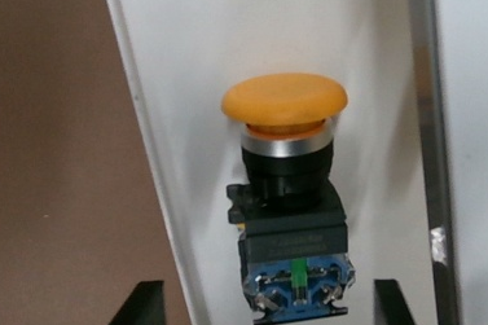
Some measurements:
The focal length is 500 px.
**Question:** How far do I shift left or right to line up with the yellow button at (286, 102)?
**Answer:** The lateral shift required before the jaws line up with the yellow button at (286, 102) is 0.006 metres to the right.

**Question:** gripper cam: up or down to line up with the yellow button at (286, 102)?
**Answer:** In image space, the end effector points at the yellow button at (286, 102) after moving up.

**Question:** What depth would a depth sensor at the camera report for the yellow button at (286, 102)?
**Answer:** Along the camera's viewing axis, the yellow button at (286, 102) is 0.136 metres out.

